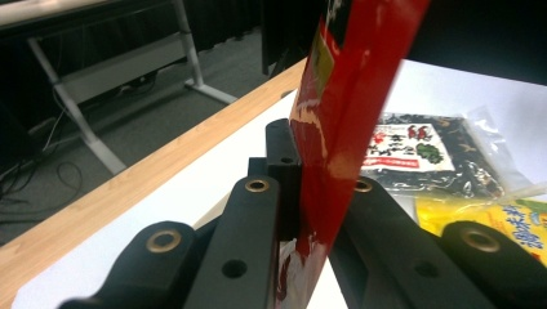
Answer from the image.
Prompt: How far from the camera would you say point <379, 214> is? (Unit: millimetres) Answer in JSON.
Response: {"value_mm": 67}

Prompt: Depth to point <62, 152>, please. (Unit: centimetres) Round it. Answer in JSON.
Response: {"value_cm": 152}

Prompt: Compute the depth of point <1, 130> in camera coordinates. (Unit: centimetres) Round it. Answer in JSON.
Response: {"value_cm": 132}

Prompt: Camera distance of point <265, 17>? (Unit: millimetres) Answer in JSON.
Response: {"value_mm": 1477}

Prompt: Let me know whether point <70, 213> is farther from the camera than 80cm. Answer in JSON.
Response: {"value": false}

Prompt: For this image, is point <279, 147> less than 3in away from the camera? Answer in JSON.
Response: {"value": false}

